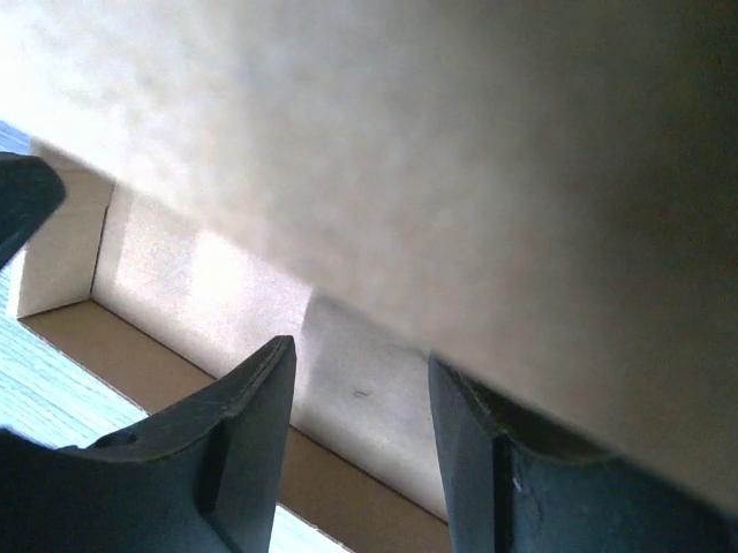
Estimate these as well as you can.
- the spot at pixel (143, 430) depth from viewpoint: 0.08 m
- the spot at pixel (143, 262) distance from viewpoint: 0.18 m
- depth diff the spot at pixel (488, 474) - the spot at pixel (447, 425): -0.04 m
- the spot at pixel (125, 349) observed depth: 0.18 m
